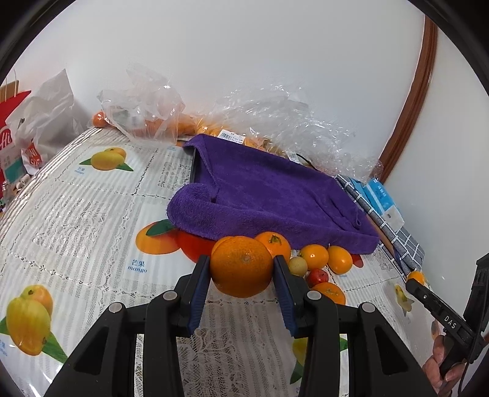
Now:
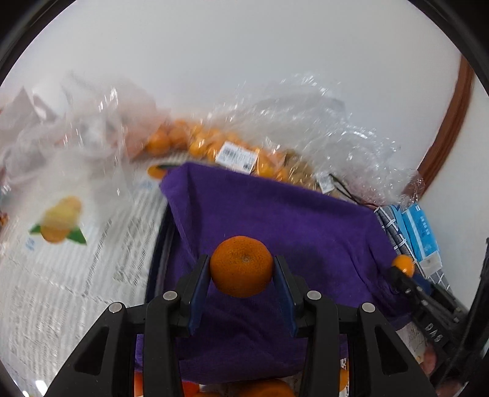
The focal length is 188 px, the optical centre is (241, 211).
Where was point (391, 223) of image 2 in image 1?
[348, 184]
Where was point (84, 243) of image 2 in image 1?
[130, 170]
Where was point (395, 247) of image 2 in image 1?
[354, 201]
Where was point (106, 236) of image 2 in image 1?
[148, 167]
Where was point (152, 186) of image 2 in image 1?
[175, 149]
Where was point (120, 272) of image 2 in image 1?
[162, 184]
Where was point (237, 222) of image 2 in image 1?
[234, 170]
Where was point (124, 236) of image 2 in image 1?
[162, 168]
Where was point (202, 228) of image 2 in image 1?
[213, 169]
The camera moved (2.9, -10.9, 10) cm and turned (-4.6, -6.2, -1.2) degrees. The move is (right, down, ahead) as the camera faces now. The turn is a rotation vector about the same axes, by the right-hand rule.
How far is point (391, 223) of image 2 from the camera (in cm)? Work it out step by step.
Match in image 1: (348, 184)
Lens distortion: too large to triangulate
Depth ≈ 25.2 cm
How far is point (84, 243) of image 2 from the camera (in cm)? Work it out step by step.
Match in image 1: (130, 170)
Lens distortion: too large to triangulate
Depth ≈ 13.5 cm
